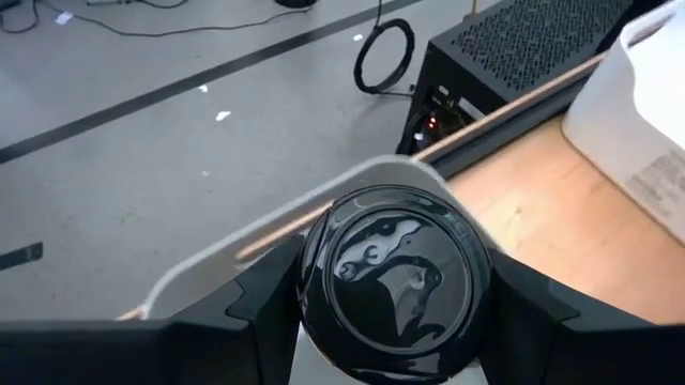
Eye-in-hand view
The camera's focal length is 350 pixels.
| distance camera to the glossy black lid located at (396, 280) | 7.7 centimetres. |
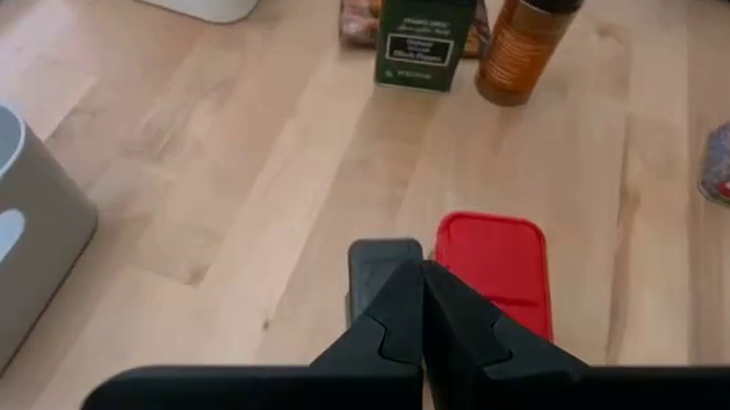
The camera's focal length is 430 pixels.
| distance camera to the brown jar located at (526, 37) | 26.3 centimetres. |
